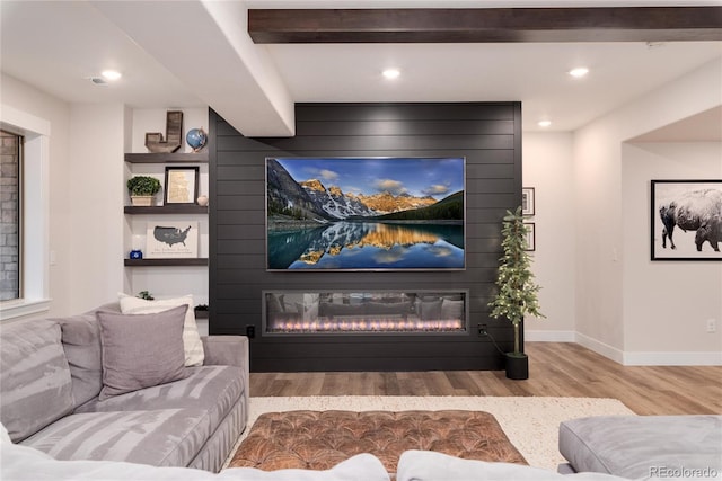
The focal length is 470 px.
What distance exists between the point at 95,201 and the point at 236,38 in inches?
117

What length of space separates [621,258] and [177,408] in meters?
4.39

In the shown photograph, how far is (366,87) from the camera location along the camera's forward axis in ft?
13.5

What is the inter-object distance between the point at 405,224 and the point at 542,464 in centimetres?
249

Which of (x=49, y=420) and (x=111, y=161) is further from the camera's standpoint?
(x=111, y=161)

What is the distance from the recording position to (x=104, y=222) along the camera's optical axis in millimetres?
4586

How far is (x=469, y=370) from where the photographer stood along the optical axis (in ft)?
15.0

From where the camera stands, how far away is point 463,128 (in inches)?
181

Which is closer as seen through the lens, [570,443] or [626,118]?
[570,443]

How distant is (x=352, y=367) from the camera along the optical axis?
4578 millimetres

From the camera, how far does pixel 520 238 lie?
4379 millimetres

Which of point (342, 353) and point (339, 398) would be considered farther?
point (342, 353)

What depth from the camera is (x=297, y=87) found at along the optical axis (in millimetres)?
4109

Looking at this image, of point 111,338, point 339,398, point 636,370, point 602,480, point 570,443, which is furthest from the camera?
point 636,370

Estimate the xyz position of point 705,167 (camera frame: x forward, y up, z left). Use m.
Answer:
(4.81, 0.75, -3.51)

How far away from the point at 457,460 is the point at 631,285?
15.2 ft

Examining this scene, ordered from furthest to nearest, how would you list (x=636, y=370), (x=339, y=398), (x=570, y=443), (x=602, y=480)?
(x=636, y=370) > (x=339, y=398) > (x=570, y=443) > (x=602, y=480)

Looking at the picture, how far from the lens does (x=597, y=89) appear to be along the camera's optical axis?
167 inches

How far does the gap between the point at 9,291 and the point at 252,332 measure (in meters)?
2.10

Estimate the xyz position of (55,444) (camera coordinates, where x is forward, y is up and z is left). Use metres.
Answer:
(1.81, -0.78, 1.17)

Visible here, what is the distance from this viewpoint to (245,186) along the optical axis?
15.0ft

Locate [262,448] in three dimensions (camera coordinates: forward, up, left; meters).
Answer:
(1.85, -0.82, 0.39)

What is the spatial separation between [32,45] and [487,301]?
422 centimetres
